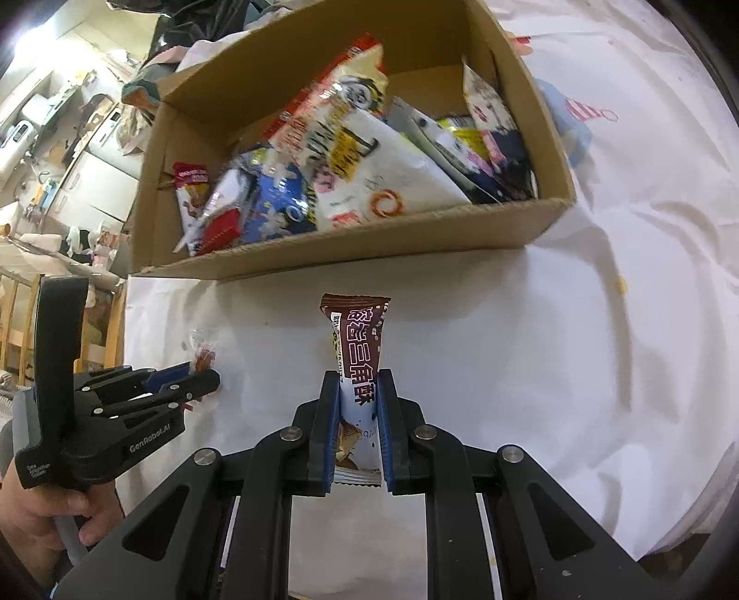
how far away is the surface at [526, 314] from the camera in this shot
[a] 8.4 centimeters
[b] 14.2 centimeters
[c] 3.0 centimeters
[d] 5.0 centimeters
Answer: b
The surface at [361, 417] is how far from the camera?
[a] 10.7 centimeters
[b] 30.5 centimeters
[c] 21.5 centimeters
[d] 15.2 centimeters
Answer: a
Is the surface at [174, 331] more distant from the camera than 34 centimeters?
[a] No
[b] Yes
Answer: a
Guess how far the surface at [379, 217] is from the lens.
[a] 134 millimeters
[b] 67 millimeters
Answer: a
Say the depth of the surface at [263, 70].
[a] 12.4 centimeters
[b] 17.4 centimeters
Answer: b
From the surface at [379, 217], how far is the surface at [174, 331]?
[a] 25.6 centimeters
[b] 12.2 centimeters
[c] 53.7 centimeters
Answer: a
